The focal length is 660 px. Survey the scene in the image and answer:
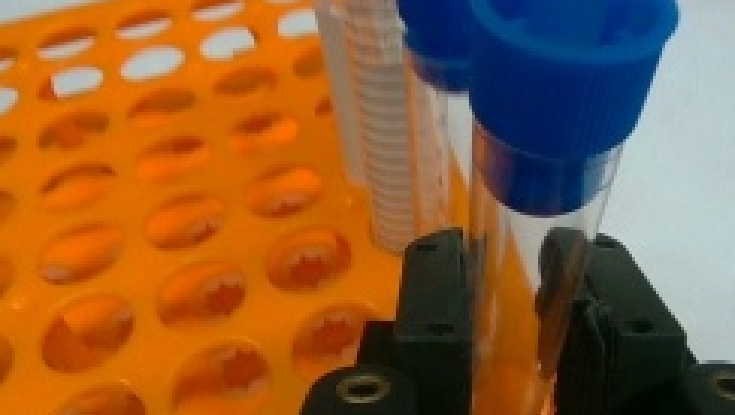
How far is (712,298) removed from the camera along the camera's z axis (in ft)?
0.571

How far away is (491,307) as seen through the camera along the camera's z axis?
68mm

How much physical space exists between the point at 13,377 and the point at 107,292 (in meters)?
0.023

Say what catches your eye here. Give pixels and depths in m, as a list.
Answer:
- red-capped tube (358, 49): 0.107 m
- orange rack (107, 277): 0.144 m

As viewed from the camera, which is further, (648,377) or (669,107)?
(669,107)

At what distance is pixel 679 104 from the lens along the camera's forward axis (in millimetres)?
232

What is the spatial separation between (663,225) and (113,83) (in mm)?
166

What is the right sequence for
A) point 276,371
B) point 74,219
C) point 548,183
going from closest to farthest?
point 548,183
point 276,371
point 74,219

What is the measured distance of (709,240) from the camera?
18.8cm

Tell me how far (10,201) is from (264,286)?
0.238ft

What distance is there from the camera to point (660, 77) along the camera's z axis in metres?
0.244

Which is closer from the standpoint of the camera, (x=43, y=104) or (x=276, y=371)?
(x=276, y=371)

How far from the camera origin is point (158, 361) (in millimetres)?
127

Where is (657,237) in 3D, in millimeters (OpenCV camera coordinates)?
(89, 9, 191)

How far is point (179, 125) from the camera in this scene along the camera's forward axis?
0.178 metres

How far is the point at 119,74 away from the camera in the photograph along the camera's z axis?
198 millimetres

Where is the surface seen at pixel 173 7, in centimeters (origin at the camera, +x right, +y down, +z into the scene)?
(-6.0, -6.2, 22.2)

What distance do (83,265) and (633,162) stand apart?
167 millimetres
